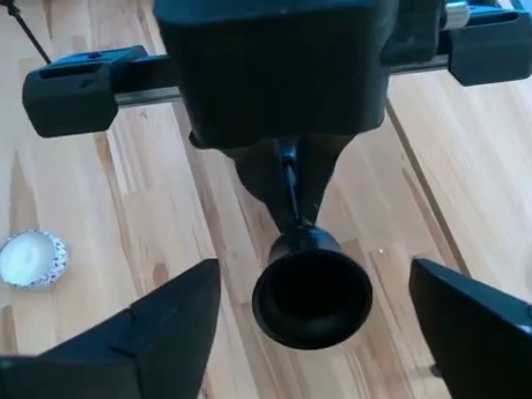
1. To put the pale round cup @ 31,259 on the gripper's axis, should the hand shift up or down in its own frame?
down
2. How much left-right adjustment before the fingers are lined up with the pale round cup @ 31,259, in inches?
left 11.0
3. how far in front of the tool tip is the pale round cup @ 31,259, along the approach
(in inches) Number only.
9.8
